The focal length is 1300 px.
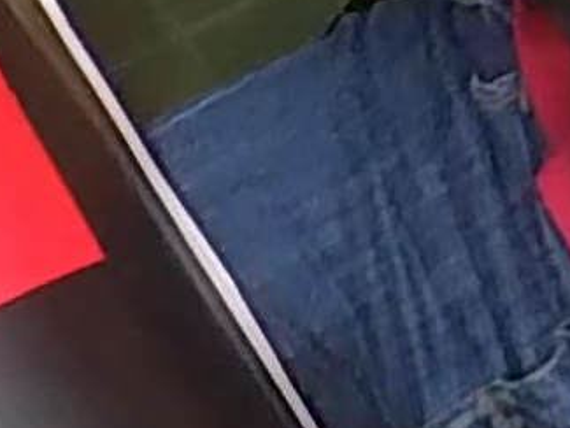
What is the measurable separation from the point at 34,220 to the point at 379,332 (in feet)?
0.626

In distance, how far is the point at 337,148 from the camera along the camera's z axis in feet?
1.742

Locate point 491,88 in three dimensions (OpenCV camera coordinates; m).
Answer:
(0.076, -0.047, 0.498)

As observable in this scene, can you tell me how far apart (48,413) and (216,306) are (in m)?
0.143

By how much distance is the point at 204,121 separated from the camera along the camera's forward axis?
552 mm

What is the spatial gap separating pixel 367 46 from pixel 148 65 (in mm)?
609

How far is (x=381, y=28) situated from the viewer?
21.84 inches

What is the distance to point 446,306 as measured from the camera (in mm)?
507

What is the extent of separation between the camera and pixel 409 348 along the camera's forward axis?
51.2cm

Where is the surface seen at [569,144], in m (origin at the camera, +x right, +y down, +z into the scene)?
(0.098, -0.025, 0.469)

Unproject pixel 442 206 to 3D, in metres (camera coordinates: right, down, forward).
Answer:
(0.060, -0.003, 0.513)

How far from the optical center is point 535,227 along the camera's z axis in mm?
491

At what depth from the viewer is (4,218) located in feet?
1.179

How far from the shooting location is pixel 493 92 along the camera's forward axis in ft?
1.633

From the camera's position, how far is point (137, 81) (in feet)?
3.740

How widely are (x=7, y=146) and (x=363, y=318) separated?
19.5 centimetres

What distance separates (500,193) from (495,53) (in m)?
0.054

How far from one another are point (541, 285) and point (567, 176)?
44 mm
